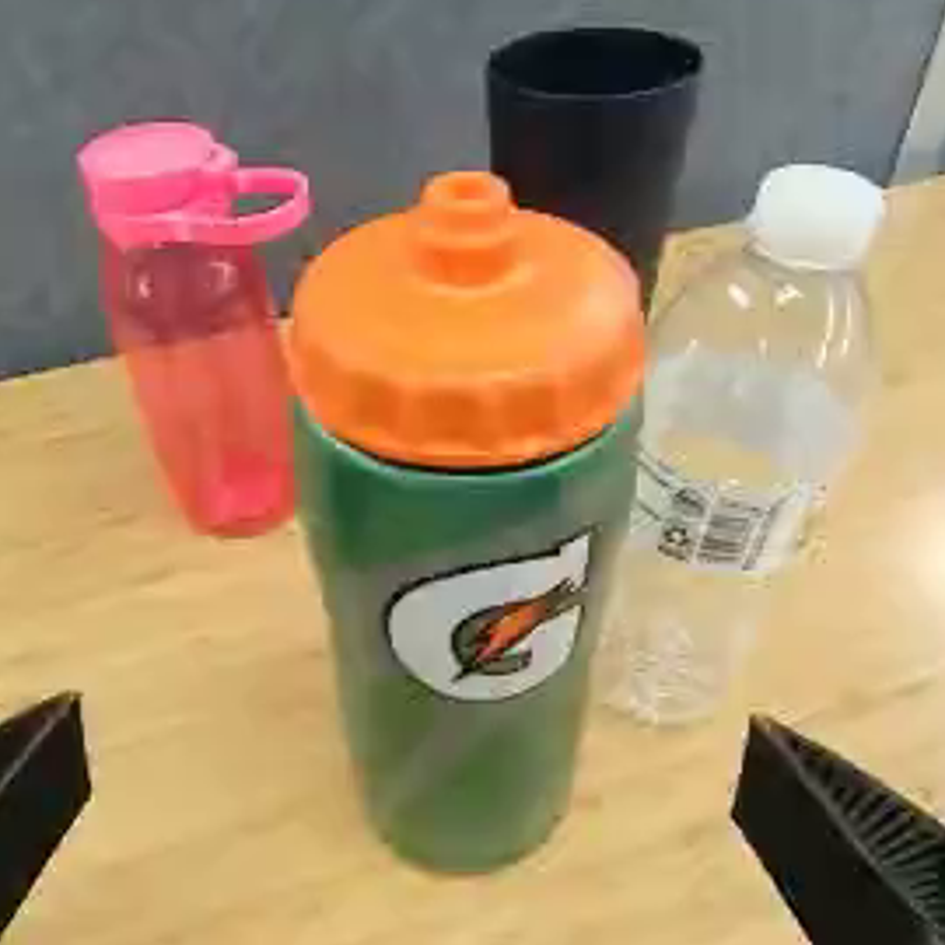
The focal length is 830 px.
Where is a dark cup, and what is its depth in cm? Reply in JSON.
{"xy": [593, 141], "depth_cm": 31.9}
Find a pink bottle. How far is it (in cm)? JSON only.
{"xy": [208, 369], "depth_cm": 33.1}
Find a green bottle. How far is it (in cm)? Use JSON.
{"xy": [460, 631], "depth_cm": 17.7}
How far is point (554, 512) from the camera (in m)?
0.156
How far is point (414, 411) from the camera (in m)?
0.139
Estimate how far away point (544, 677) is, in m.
0.198
